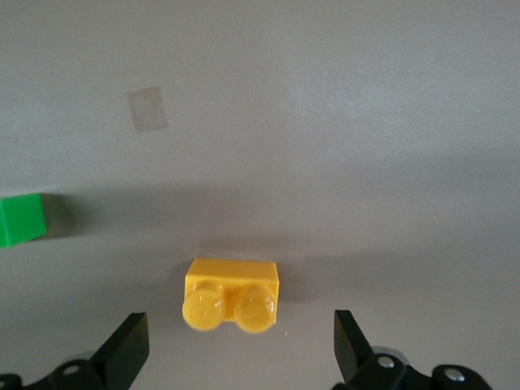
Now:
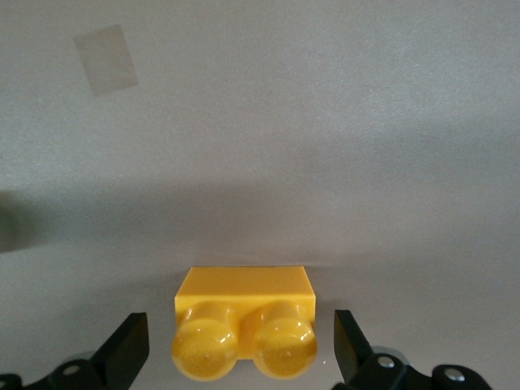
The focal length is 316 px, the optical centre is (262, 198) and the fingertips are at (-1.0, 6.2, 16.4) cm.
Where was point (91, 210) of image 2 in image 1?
[127, 211]
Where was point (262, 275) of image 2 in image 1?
[245, 266]
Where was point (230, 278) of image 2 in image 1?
[222, 266]
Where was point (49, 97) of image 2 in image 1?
[104, 131]
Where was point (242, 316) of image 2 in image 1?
[230, 290]
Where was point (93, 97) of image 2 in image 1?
[136, 134]
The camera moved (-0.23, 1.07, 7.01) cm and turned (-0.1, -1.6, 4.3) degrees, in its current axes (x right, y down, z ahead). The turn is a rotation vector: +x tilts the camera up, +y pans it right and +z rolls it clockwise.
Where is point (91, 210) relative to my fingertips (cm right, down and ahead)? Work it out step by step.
In image 1: (127, 211)
Lens distortion: small
Corrected for the turn = (127, 211) rotated by (0.1, 1.6, -4.3) degrees = (139, 220)
Parallax in x = 139 - 91 = 48 px
Pixels from centre = 139 - 262 = -123 px
Depth = (focal length * move right - pixels from centre * move ahead) / parallax = (316 * (-0.23) - (-123) * 7.01) / 48 = (-72.68 - (-862.23)) / 48 = 789.55 / 48 = 16.4 cm
Right of the camera = (x - centre x) * depth / focal length = (91 - 262) * 16.4 / 316 = -8.9 cm
Down from the camera = (y - centre y) * depth / focal length = (210 - 198) * 16.4 / 316 = 0.6 cm
From the fingertips = (right, down, depth) - fingertips = (-8.9, 0.6, 16.4) - (-1.0, 6.2, 16.4) = (-7.9, -5.6, 0.0) cm
Between the fingers? no
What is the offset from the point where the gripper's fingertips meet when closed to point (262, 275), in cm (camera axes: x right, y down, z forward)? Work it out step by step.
In image 1: (245, 266)
Lens distortion: small
Corrected for the turn = (245, 266) rotated by (0.1, 1.6, -4.3) degrees = (259, 266)
Parallax in y = 266 - 275 = -9 px, too small to triangulate
Depth ~ 16.3 cm
Right of the camera = (x - centre x) * depth / focal length = (262 - 262) * 16.3 / 316 = 0.0 cm
Down from the camera = (y - centre y) * depth / focal length = (275 - 198) * 16.3 / 316 = 4.0 cm
From the fingertips = (right, down, depth) - fingertips = (0.0, 4.0, 16.3) - (-1.0, 6.2, 16.4) = (1.0, -2.2, -0.1) cm
Between the fingers? no
